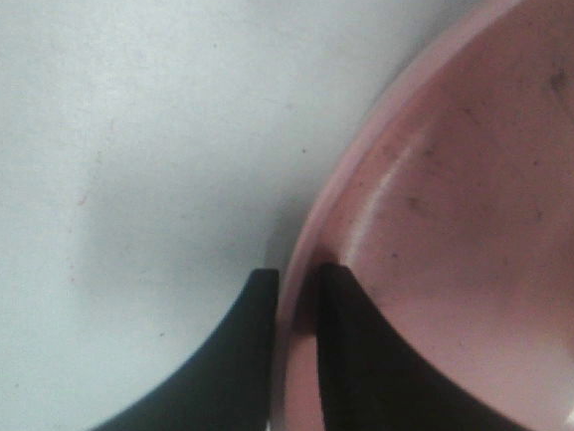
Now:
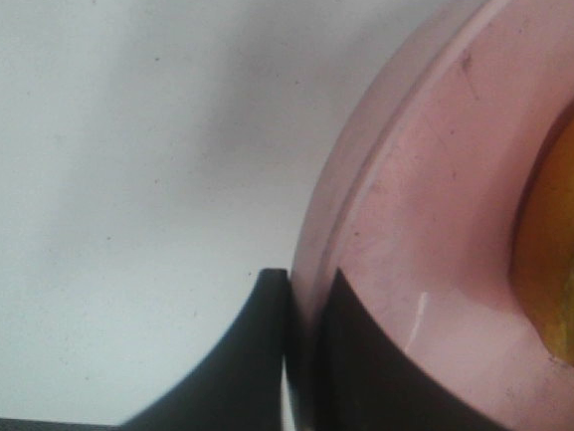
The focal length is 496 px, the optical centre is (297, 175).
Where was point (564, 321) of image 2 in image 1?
out of view
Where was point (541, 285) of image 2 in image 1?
out of view
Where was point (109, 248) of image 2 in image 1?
out of view
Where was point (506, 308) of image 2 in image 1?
out of view
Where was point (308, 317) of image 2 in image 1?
on the gripper
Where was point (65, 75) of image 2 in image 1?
[43, 375]
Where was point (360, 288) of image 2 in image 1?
moved
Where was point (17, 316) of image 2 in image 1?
out of view
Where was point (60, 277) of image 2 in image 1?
out of view
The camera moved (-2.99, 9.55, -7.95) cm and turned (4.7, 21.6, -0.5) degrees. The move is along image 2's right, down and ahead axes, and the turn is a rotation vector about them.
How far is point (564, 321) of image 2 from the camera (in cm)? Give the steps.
Match in image 1: out of view, so can't triangulate
Depth ≈ 12.8 cm
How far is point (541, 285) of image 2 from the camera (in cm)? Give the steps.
Match in image 1: out of view, so can't triangulate
Depth ≈ 13.1 cm
